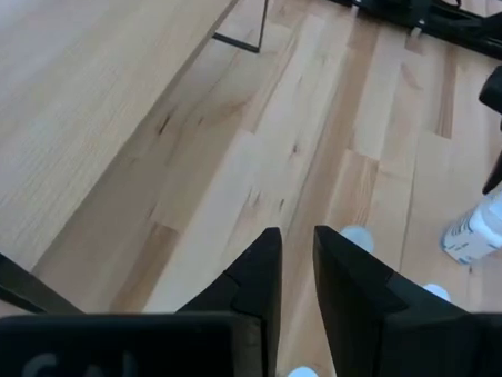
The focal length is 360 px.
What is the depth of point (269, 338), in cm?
6.7
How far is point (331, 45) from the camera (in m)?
0.548
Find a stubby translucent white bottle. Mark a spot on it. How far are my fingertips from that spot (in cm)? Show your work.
Where the fingertips would meet: pixel (296, 243), depth ≈ 11.0 cm
Stubby translucent white bottle: pixel (483, 230), depth ≈ 34.0 cm
Forward = object depth - fingertip depth = 34.0 - 11.0 = 23.0 cm
Right of the fingertips ≈ 20.0 cm
Down from the fingertips ≈ 2.9 cm
Total distance = √(forward² + right² + down²) = √(23.0² + 20.0² + 2.9²) = 30.6 cm
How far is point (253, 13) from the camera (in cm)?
55.9
